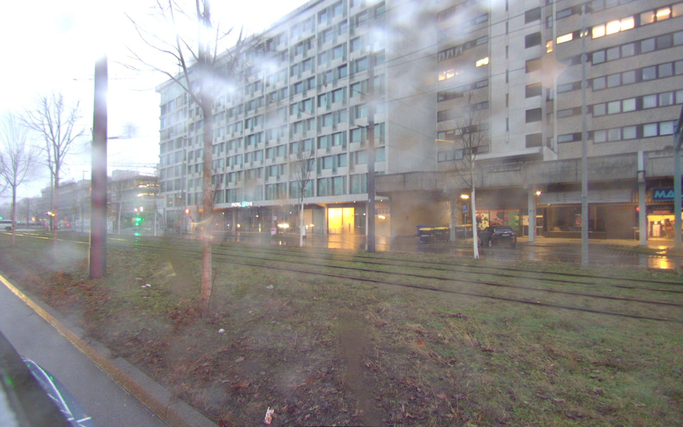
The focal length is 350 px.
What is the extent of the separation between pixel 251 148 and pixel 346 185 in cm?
2193

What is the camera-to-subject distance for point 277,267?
10.8m

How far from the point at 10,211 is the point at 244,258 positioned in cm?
1418

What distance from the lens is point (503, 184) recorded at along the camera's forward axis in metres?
31.3

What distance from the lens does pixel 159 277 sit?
8984 millimetres

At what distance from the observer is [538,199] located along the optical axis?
35.8 m

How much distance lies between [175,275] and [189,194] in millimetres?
68462

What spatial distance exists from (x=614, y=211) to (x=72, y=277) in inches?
1534

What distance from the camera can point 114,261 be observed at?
1300 cm

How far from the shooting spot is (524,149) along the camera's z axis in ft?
131

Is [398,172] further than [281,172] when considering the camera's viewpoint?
No

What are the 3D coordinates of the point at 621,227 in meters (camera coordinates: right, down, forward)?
(25.26, 1.32, 31.45)

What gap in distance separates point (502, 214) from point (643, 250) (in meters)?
15.8

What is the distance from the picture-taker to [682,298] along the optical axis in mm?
6401

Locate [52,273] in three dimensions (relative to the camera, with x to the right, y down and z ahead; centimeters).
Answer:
(-775, 162, 969)

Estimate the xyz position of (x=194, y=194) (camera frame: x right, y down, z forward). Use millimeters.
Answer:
(-28465, -3558, 71304)

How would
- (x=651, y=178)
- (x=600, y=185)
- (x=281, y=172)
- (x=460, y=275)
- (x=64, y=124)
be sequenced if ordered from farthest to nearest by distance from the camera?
(x=281, y=172)
(x=600, y=185)
(x=651, y=178)
(x=64, y=124)
(x=460, y=275)

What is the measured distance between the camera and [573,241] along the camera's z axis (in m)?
30.3

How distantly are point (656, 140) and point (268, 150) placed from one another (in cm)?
4751

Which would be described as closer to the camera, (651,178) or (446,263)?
(446,263)

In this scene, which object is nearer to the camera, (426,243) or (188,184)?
(426,243)

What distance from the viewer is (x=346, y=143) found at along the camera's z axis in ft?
148

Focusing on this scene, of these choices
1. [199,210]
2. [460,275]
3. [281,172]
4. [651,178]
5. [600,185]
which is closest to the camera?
[460,275]
